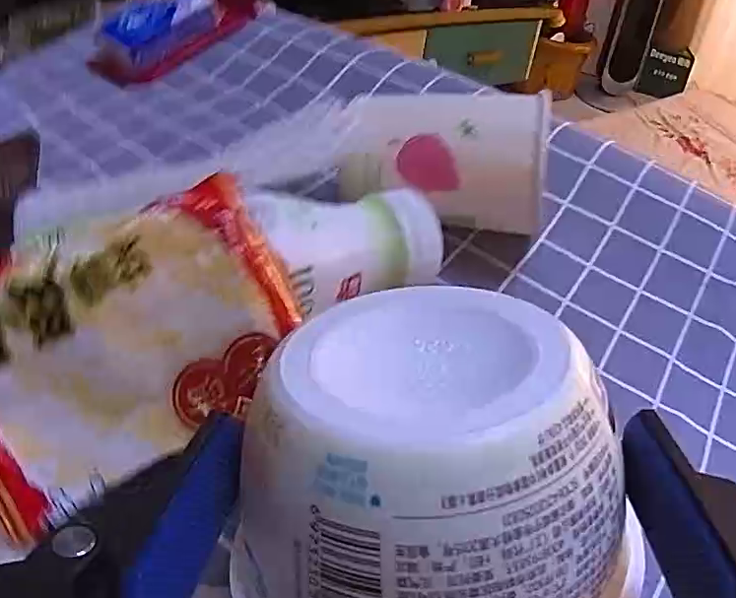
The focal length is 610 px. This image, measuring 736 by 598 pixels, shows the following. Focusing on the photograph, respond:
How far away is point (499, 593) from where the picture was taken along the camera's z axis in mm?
83

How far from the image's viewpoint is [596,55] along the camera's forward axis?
213.3 cm

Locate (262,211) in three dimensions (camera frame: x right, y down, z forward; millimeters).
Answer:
(-35, -29, 197)

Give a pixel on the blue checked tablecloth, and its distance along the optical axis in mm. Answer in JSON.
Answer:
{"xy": [732, 330], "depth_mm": 237}

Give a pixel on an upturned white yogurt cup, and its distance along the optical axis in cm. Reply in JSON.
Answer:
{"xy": [436, 489], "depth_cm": 8.1}

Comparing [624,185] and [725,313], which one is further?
[624,185]

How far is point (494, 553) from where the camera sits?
0.081 meters

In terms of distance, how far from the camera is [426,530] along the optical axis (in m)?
0.081

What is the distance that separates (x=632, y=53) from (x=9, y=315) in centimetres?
241.4

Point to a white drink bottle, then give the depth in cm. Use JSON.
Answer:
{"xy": [358, 236], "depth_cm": 21.1}

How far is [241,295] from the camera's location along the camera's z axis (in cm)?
16.3

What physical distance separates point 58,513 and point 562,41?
2259 mm

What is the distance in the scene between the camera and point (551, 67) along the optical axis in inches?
80.16

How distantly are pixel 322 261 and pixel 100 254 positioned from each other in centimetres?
7.4

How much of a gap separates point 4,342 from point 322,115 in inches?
6.11

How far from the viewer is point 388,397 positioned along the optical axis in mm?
94

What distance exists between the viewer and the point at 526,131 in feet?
0.729

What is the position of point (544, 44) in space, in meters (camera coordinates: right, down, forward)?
(0.621, -0.912, 1.974)

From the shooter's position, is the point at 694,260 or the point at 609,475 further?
the point at 694,260

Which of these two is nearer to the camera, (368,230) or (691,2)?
(368,230)
